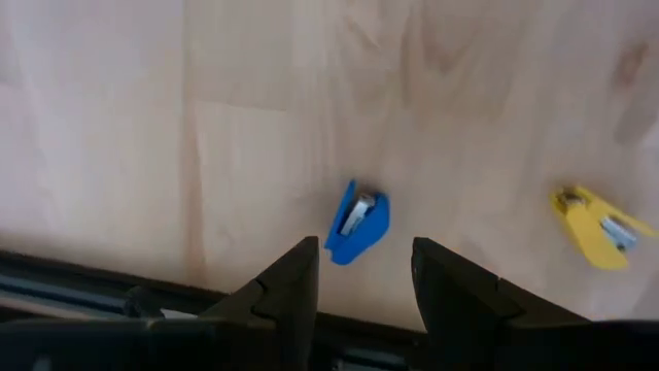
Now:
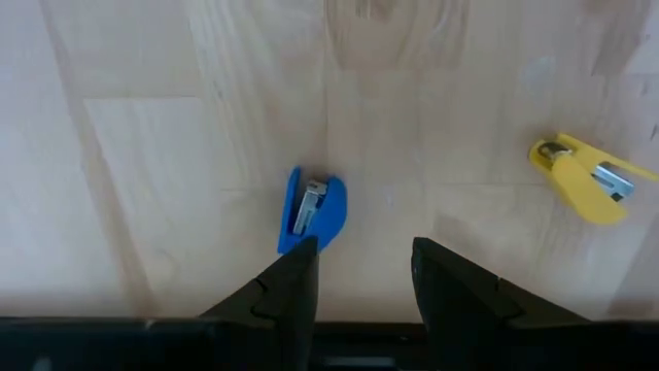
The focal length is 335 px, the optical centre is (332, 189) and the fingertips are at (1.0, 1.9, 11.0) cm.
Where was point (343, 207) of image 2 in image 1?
[386, 219]
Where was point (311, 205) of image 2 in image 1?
[361, 213]
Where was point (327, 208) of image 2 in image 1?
[373, 218]
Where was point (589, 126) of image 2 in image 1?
[605, 184]
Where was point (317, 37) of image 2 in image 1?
[390, 80]
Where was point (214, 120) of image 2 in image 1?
[294, 132]
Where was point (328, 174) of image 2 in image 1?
[378, 189]
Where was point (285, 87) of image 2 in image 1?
[356, 114]
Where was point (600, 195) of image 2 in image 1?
[606, 243]
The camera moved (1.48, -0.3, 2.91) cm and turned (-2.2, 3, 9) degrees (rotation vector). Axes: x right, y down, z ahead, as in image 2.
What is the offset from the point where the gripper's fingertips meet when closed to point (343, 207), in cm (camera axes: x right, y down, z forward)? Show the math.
Same point in image 1: (386, 219)
Lens distortion: small
Corrected for the turn = (386, 219) rotated by (2.2, -3, -9) degrees = (371, 199)
Parallax in x = 371 − 343 = 28 px
Pixels from centre = 371 − 332 = 39 px
Depth = (focal length × move right − pixels from centre × move ahead) ÷ parallax = (335 × 1.48 − 39 × 2.91) ÷ 28 = (495.8 − 113.49) ÷ 28 = 382.31 ÷ 28 = 13.7 cm
Right of the camera = (x − centre x) × depth ÷ focal length = (343 − 332) × 13.7 ÷ 335 = 0.4 cm
Down from the camera = (y − centre y) × depth ÷ focal length = (207 − 189) × 13.7 ÷ 335 = 0.7 cm
Offset = (right, down, depth) − fingertips = (0.4, 0.7, 13.7) − (1.0, 1.9, 11.0) = (-0.6, -1.2, 2.7) cm
Would closing now pinch that exact spot? no
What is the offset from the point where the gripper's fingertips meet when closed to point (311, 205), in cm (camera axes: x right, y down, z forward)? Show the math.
Same point in image 1: (361, 213)
Lens distortion: small
Corrected for the turn = (361, 213) rotated by (2.2, -3, -9) degrees = (346, 197)
Parallax in x = 346 − 311 = 35 px
Pixels from centre = 346 − 332 = 14 px
Depth = (focal length × move right − pixels from centre × move ahead) ÷ parallax = (335 × 1.48 − 14 × 2.91) ÷ 35 = (495.8 − 40.74) ÷ 35 = 455.06 ÷ 35 = 13.0 cm
Right of the camera = (x − centre x) × depth ÷ focal length = (311 − 332) × 13.0 ÷ 335 = -0.8 cm
Down from the camera = (y − centre y) × depth ÷ focal length = (205 − 189) × 13.0 ÷ 335 = 0.6 cm
Offset = (right, down, depth) − fingertips = (-0.8, 0.6, 13.0) − (1.0, 1.9, 11.0) = (-1.8, -1.3, 2.0) cm
Would closing now pinch that exact spot? no
